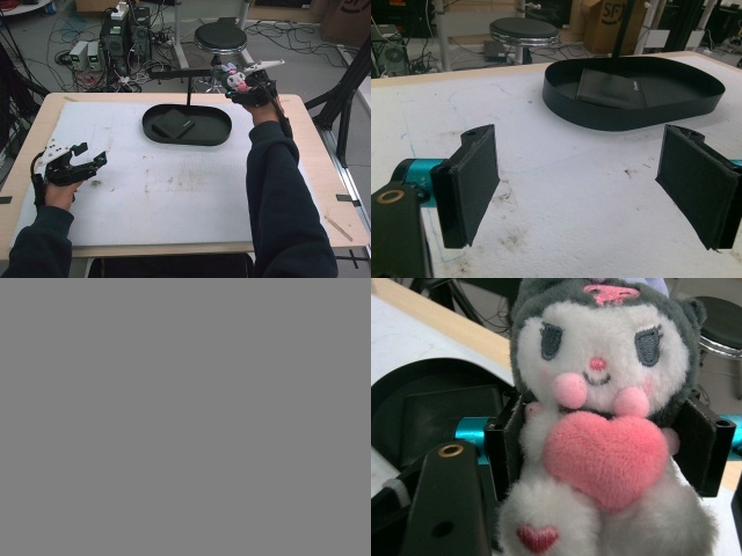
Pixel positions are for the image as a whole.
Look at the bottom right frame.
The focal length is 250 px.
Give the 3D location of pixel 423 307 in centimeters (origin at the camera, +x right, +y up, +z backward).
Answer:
(-24.2, 20.1, -48.1)

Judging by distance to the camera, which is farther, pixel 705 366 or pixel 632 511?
pixel 705 366

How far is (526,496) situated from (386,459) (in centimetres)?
26.1

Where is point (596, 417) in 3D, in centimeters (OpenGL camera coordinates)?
(1.2, 0.0, -7.6)

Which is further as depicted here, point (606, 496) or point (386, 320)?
point (386, 320)

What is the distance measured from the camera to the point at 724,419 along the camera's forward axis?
79 mm

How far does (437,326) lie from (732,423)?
48.1cm

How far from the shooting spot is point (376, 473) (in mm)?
281

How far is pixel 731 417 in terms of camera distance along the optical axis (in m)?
0.08

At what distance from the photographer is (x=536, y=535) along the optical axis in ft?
0.21

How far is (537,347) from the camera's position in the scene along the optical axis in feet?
0.28

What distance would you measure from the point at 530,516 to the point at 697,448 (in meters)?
0.06

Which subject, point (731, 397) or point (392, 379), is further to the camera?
point (731, 397)

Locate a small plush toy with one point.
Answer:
(602,417)

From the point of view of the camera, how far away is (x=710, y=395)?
1.34m

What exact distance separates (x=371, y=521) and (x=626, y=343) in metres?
0.08

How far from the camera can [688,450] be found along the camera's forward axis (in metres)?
0.09

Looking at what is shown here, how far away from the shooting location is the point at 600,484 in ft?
0.22
